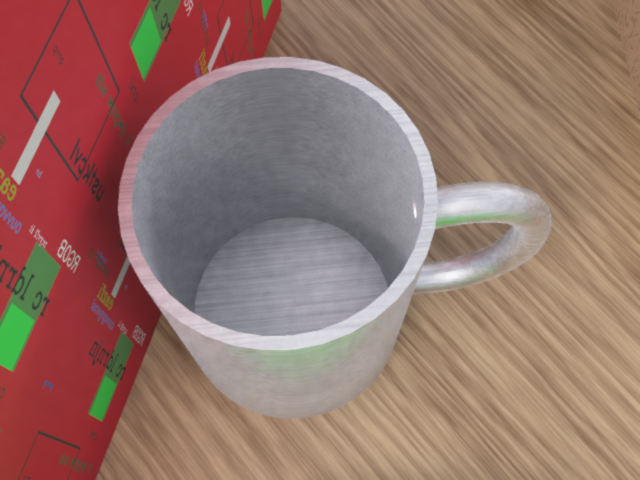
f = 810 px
Question: Find the distance between the mug near column 299, row 229 and the camera. Reply in plain English.
Answer: Maybe 27.8 cm.

Question: is the spot at pixel column 155, row 288 closer than 9 cm to the camera
Answer: no

Question: Judge whether the spot at pixel column 532, row 329 lies more than 20 cm away from the camera.
Answer: yes

Question: The mug near column 299, row 229 from the spot at pixel column 155, row 288, distance? Reply in plain English.
Answer: Somewhere around 11.0 cm.

Question: What is the true 3D distance from the spot at pixel column 425, row 124 to the spot at pixel column 357, row 93? Reply in plain English.
Answer: The distance is about 10.9 cm.

